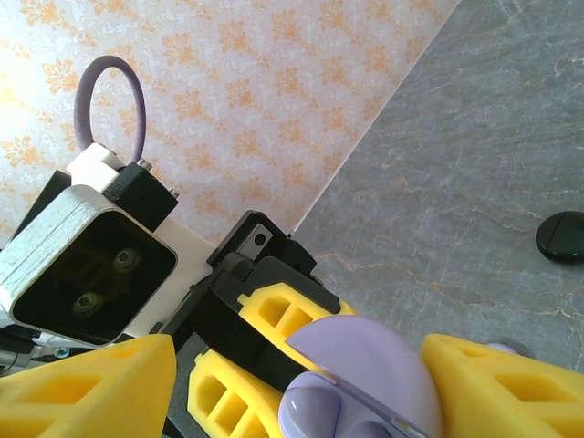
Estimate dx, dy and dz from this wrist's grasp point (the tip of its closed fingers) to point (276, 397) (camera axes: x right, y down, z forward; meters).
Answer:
(-0.007, 0.024, 0.023)

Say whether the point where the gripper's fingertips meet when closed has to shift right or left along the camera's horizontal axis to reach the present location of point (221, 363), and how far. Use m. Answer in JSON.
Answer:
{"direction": "left", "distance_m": 0.026}

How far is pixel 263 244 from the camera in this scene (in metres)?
0.17

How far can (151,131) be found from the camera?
63.2 centimetres

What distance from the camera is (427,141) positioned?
1.736ft

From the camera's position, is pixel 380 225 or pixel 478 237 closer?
pixel 478 237

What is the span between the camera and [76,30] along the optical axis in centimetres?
54.1

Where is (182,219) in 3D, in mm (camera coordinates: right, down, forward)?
(-226, 7, 715)

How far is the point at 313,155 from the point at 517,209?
0.44 m

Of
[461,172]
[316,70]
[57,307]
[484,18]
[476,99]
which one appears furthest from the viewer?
[316,70]

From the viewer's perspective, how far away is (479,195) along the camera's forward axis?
0.42 metres

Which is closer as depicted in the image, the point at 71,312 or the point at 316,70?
the point at 71,312

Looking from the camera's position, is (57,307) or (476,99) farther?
(476,99)

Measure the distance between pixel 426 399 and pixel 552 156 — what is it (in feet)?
1.29

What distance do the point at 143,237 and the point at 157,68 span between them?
57.1cm

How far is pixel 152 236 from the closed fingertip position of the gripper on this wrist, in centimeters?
6.4

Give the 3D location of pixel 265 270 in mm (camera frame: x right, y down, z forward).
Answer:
(-12, 21, 139)

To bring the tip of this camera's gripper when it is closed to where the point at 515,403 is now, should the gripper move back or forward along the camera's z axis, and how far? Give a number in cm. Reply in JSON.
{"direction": "back", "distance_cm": 3.4}

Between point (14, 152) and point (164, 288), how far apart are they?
0.60 meters

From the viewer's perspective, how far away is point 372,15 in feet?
2.22

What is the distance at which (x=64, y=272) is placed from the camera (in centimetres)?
10.4

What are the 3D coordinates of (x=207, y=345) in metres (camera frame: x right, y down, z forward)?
(-0.034, 0.049, 0.135)

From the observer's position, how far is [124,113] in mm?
605

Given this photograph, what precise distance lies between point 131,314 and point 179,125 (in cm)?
57.4

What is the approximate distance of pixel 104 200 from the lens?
0.359 feet

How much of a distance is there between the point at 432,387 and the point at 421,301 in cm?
35.8

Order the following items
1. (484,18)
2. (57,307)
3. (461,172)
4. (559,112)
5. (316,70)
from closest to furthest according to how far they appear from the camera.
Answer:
(57,307) → (559,112) → (461,172) → (484,18) → (316,70)
